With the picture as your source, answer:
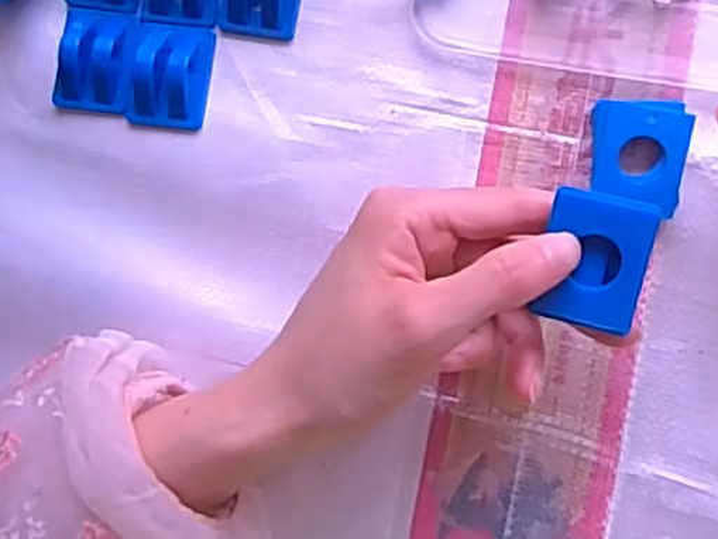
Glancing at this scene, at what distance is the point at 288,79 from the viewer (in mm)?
358

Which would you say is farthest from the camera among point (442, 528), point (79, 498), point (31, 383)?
point (442, 528)

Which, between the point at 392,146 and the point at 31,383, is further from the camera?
the point at 392,146

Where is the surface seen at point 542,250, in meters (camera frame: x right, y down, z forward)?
(0.059, -0.006, 0.269)

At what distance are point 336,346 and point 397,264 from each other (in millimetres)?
34

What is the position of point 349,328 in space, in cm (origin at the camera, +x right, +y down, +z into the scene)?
(-0.3, 1.9, 27.1)

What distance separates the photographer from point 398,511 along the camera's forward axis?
13.46 inches

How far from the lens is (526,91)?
1.122ft

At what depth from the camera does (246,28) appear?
35.8 centimetres

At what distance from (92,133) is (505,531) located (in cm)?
24.3

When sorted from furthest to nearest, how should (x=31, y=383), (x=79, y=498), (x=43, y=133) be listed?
(x=43, y=133) → (x=31, y=383) → (x=79, y=498)

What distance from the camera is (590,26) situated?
0.338 meters

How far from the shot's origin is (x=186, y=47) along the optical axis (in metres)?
0.357

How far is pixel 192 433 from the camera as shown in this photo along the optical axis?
29.2 centimetres

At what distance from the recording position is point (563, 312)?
27.9cm

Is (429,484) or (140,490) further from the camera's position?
(429,484)

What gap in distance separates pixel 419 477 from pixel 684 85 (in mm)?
188

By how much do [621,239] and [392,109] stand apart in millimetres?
119

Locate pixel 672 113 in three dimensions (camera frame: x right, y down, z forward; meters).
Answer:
(0.119, -0.059, 0.321)

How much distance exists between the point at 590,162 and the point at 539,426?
106 mm

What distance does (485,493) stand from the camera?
1.099 ft

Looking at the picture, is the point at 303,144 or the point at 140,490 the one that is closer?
the point at 140,490

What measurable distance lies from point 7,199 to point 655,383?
284 millimetres
